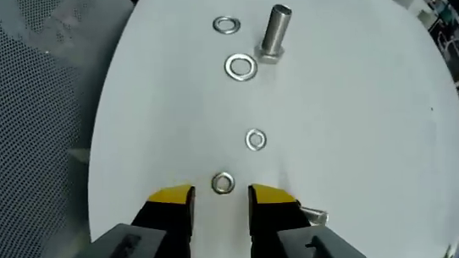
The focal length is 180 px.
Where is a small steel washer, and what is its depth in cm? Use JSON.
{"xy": [221, 19], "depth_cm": 22.5}
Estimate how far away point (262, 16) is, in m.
0.23
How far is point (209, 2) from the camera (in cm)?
24.5
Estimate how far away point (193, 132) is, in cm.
16.4
